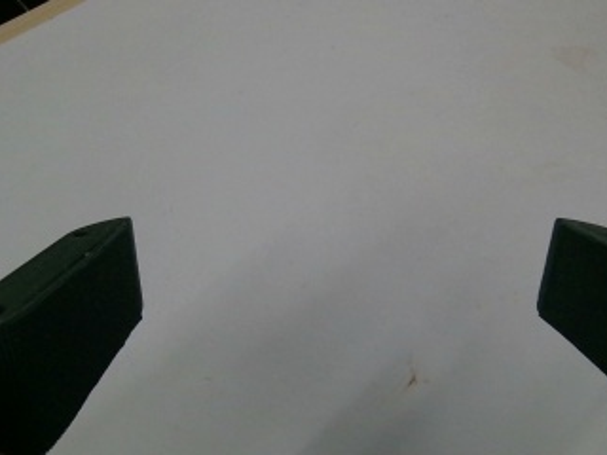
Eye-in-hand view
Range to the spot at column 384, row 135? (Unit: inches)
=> The depth is 8.4 in.
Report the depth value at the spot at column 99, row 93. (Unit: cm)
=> It's about 27.5 cm away.
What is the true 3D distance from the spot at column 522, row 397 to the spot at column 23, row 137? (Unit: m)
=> Around 0.304 m, point to point.
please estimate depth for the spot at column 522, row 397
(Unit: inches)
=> Estimated at 5.4 in.
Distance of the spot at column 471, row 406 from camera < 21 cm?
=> Yes
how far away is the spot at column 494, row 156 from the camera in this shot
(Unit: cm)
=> 19.5 cm.
